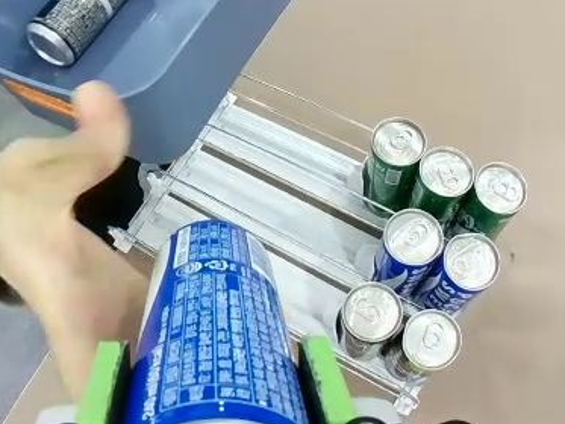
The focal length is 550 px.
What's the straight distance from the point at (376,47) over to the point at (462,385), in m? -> About 0.449 m.
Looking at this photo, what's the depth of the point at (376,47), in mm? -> About 722 mm.
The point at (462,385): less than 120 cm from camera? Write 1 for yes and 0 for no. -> 1
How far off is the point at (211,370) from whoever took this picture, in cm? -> About 12.2 cm.
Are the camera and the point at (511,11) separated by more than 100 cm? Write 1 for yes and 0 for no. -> 0
